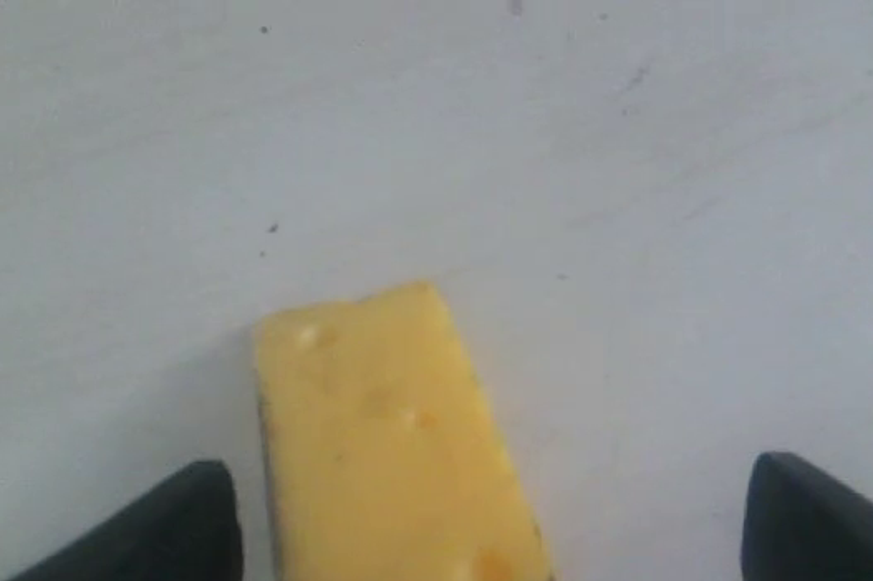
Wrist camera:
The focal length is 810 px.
The straight-line distance between the gripper tips and the sponge seen at (401, 497) is 0.025 m.
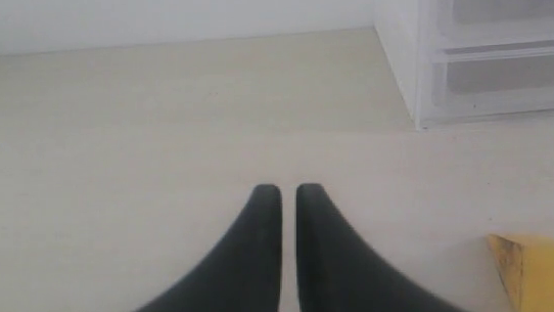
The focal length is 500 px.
The straight-line distance between the gripper tips and the sponge is 0.225 m.
